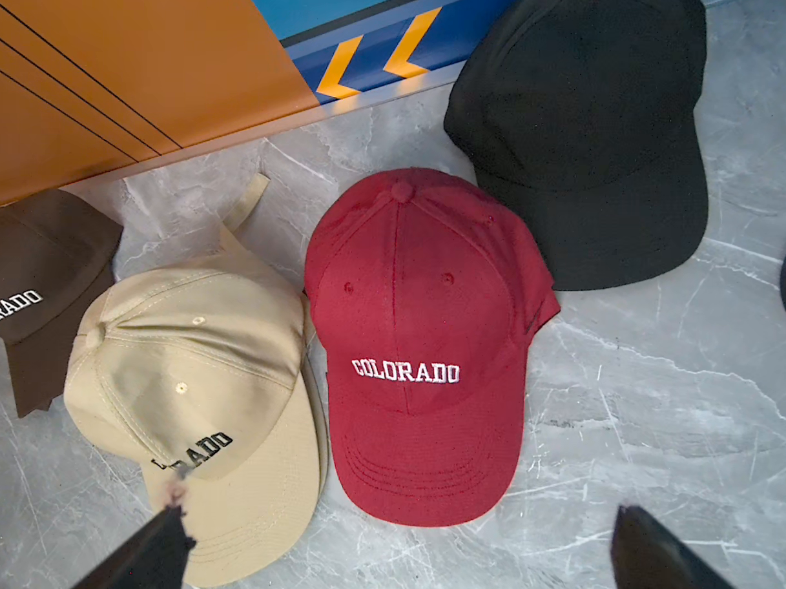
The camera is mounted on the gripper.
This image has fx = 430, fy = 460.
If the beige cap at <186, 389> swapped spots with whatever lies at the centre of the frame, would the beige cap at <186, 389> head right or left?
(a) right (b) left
(a)

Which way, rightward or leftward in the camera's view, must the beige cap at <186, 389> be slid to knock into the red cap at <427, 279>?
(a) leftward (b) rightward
(b)

